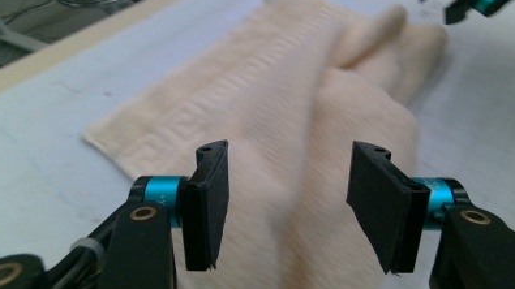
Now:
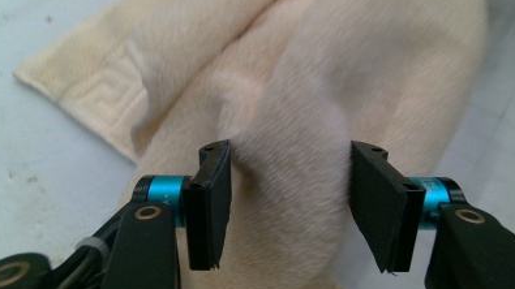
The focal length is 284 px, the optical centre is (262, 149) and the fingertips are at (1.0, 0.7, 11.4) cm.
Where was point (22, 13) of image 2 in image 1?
[88, 89]
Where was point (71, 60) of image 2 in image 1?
[124, 126]
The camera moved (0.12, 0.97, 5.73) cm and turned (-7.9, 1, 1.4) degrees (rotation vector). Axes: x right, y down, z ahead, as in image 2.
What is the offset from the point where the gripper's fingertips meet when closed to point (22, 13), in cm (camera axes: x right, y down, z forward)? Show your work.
In image 1: (88, 89)
Lens distortion: small
Without the rotation = (88, 89) rotated by (7.9, -1, -1.4) degrees = (72, 50)
Shift in x = 72 - 22 = 50 px
Pixels from centre = 72 - 262 = -190 px
Depth = (focal length × move right - pixels from centre × move ahead) / shift = (284 × 0.12 - (-190) × 5.73) / 50 = (34.08 - (-1088.7)) / 50 = 1122.78 / 50 = 22.5 cm
Right of the camera ≈ -19.2 cm
Down from the camera ≈ -10.9 cm
Offset = (right, down, depth) - fingertips = (-19.2, -10.9, 22.5) - (1.0, 0.7, 11.4) = (-20.2, -11.6, 11.1) cm
Would closing now pinch that exact spot? no
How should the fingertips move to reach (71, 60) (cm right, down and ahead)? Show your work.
In image 1: (124, 126)
Lens distortion: small
Without the rotation = (124, 126) rotated by (7.9, -1, -1.4) degrees = (114, 89)
Shift in x = 114 - 71 = 43 px
Pixels from centre = 114 - 262 = -148 px
Depth = (focal length × move right - pixels from centre × move ahead) / shift = (284 × 0.12 - (-148) × 5.73) / 43 = (34.08 - (-848.04)) / 43 = 882.12 / 43 = 20.5 cm
Right of the camera ≈ -14.0 cm
Down from the camera ≈ -6.5 cm
Offset = (right, down, depth) - fingertips = (-14.0, -6.5, 20.5) - (1.0, 0.7, 11.4) = (-15.0, -7.2, 9.1) cm
Would closing now pinch that exact spot? no
